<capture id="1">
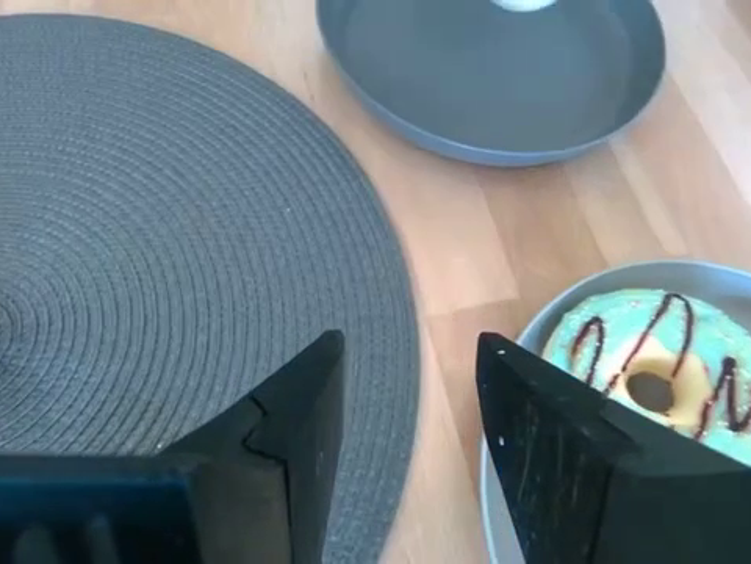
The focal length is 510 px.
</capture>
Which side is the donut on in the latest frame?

right

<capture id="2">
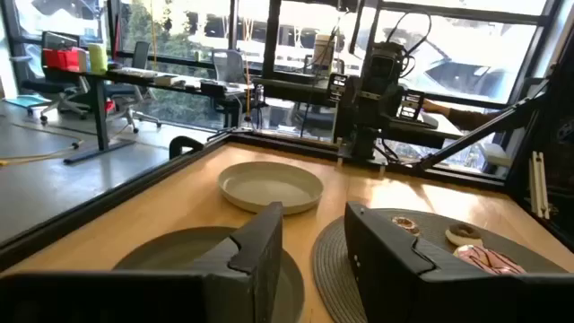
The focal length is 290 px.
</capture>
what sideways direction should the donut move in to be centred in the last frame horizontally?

left

